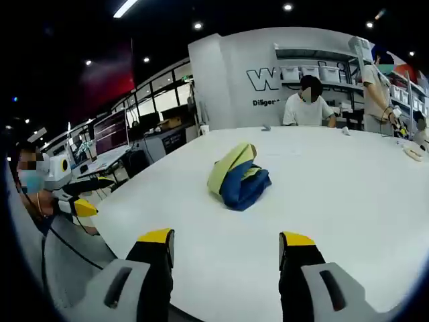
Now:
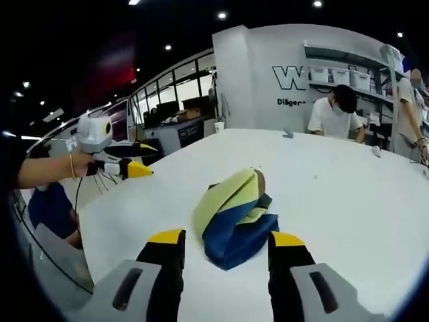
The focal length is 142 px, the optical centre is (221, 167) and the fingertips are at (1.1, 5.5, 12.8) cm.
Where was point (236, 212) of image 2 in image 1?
[241, 169]
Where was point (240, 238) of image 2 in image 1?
[247, 187]
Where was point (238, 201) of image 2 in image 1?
[242, 161]
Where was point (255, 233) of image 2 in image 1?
[256, 181]
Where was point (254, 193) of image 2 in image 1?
[250, 155]
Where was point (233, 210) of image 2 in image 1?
[239, 167]
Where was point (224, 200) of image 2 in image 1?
[231, 163]
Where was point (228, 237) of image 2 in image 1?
[238, 187]
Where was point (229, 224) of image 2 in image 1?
[237, 180]
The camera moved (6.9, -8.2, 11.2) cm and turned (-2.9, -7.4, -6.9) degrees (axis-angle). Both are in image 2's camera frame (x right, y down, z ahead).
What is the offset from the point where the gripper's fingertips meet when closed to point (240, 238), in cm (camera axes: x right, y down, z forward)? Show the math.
Same point in image 1: (247, 187)
Lens distortion: too large to triangulate
Depth by eye ≈ 22.4 cm
Right of the camera ≈ 3.4 cm
Down from the camera ≈ 12.4 cm
From the fingertips = (right, down, depth) - fingertips = (3.4, 12.4, 22.4) - (1.1, 5.5, 12.8) = (2.3, 6.9, 9.6) cm
Is that point where the fingertips would close? no
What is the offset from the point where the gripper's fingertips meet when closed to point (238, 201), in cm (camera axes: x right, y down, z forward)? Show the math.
Same point in image 1: (242, 161)
Lens distortion: small
With the camera's turn undone = (242, 161) rotated by (2.9, 7.4, 6.9) degrees = (262, 157)
Disparity in y = 157 - 201 = -44 px
Pixels from centre = 157 - 167 = -10 px
Depth = (focal length * move down - pixels from centre * move ahead) / disparity = (142 * (-8.2) - (-10) * 11.2) / (-44) = (-1164.4 - (-112)) / (-44) = -1052.4 / (-44) = 23.9 cm
Right of the camera ≈ 3.0 cm
Down from the camera ≈ 5.9 cm
From the fingertips = (right, down, depth) - fingertips = (3.0, 5.9, 23.9) - (1.1, 5.5, 12.8) = (1.9, 0.4, 11.1) cm
Is that point where the fingertips would close? no
